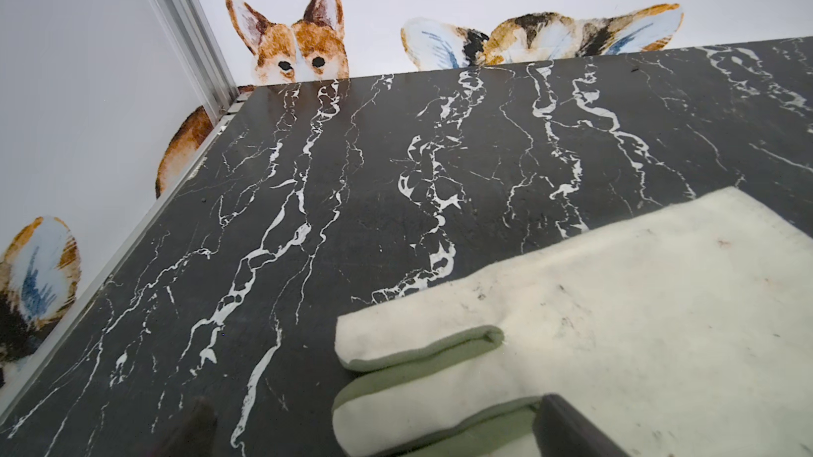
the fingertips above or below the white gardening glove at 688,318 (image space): below
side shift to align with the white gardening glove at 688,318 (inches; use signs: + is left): -5.8
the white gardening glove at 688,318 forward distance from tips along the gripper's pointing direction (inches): 2.4
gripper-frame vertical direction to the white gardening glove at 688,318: down
